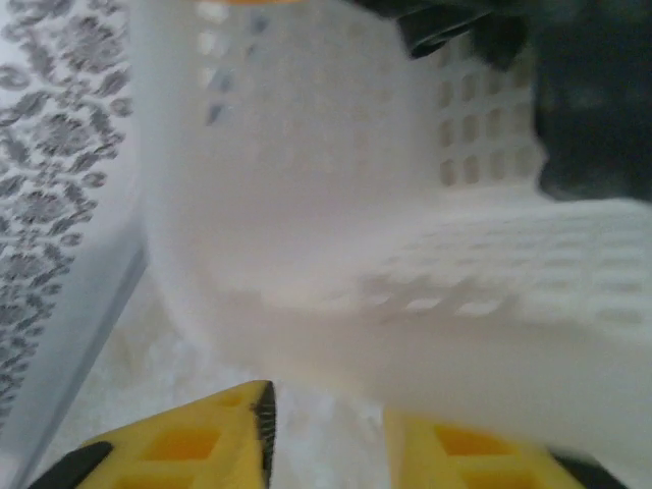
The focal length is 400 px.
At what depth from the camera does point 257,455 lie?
0.081 m

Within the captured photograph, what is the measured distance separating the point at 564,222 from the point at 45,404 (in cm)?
54.3

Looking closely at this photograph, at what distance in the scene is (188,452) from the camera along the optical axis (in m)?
0.072

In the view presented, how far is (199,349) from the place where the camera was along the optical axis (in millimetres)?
276

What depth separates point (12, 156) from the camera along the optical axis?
232 millimetres

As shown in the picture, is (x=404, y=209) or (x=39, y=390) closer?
(x=404, y=209)

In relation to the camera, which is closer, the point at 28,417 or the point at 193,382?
the point at 193,382

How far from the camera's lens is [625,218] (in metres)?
0.124

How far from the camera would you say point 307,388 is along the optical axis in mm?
216

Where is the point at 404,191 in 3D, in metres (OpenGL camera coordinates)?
(0.024, 0.018, -0.124)

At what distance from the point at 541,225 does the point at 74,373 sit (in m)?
0.457

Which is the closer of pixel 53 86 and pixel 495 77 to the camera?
pixel 495 77

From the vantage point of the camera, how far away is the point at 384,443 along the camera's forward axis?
0.615 feet

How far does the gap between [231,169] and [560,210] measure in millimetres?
110

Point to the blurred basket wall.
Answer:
(336, 204)

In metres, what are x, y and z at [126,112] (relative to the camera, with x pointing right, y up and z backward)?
(-0.126, 0.086, -0.251)

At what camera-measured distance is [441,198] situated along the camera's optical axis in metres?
0.162

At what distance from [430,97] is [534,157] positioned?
4.8 cm
